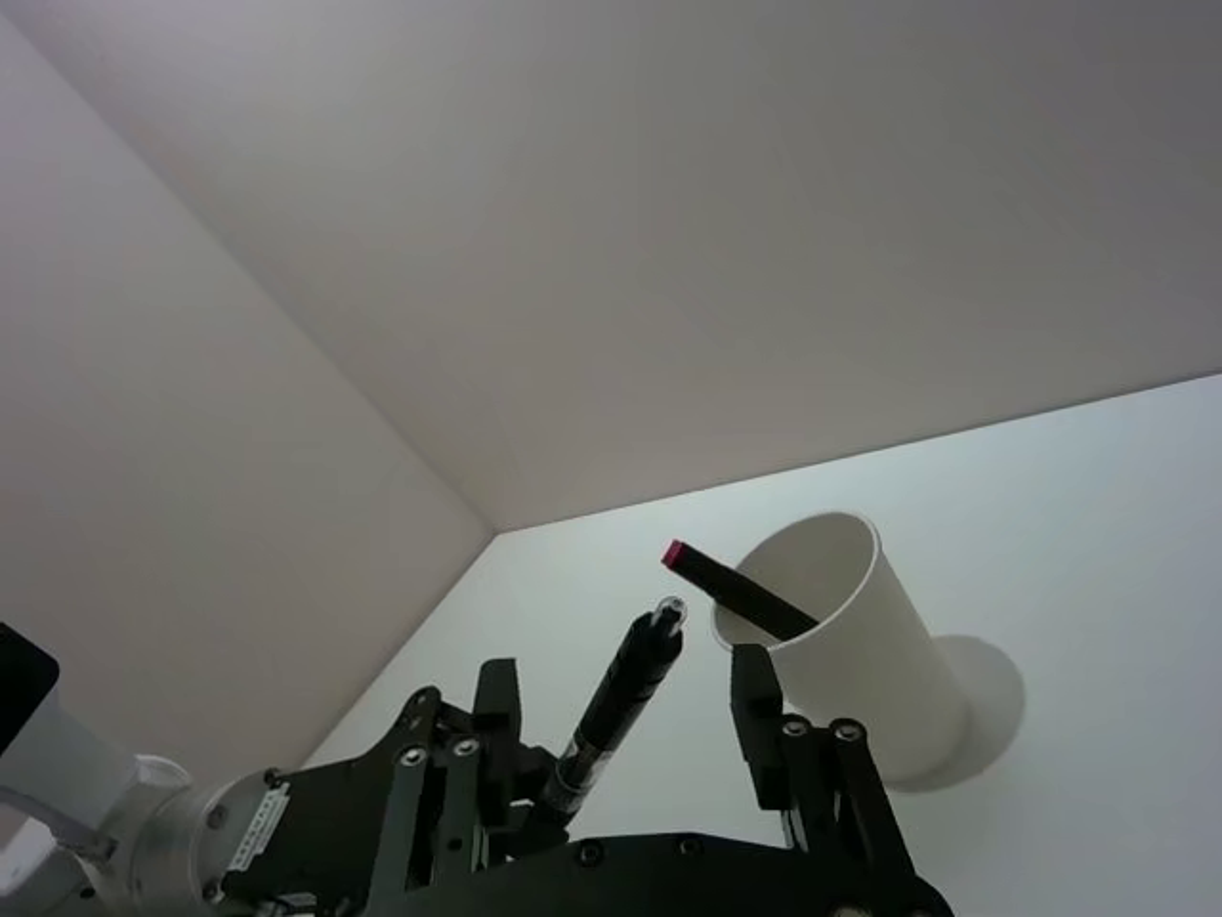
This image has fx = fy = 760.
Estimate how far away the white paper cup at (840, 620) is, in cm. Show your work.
Actual size ≈ 12.6 cm
Opposite edges: (755, 548), (965, 726)
Size in pixels = √((965 − 755)² + (726 − 548)²) = 275 px
Distance from the camera = focal length × actual size ÷ size in pixels = 760 × 12.6 ÷ 275 = 34.8 cm
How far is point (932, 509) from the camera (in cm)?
51.0
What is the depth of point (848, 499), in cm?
58.3
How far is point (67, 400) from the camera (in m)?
0.78
